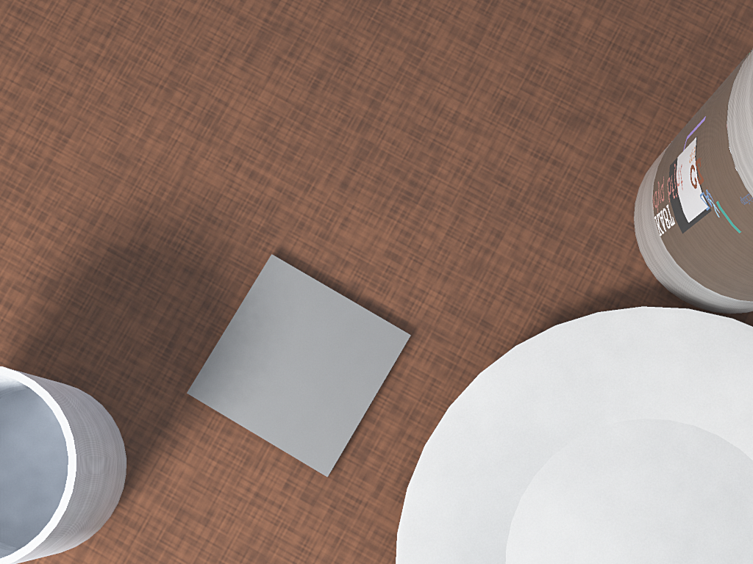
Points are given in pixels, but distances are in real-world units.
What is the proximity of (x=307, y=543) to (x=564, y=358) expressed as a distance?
0.143 m

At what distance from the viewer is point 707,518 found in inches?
21.26

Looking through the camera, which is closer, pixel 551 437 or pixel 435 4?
pixel 551 437

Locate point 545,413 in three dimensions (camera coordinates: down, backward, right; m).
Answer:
(0.059, -0.542, 0.076)

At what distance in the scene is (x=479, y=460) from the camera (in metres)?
0.536

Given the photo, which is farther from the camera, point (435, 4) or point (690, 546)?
point (435, 4)

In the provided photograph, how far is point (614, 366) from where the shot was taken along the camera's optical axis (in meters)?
0.542

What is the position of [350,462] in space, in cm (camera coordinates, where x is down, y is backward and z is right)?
(8.2, -54.9, -1.2)

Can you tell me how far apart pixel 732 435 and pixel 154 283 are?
0.274 meters

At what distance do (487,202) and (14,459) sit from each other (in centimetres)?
24.7

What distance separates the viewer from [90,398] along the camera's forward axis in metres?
0.543

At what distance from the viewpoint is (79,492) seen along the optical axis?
468 mm

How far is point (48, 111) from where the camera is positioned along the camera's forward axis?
1.888ft

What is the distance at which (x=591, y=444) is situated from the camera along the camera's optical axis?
21.47 inches

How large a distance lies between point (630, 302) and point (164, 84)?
0.244 m

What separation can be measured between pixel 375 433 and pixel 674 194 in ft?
0.564

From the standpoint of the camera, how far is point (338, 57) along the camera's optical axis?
579 millimetres

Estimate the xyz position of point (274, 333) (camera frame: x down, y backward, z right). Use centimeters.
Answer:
(2.3, -55.3, -4.7)

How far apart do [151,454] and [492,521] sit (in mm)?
157

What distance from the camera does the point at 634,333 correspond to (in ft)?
1.772
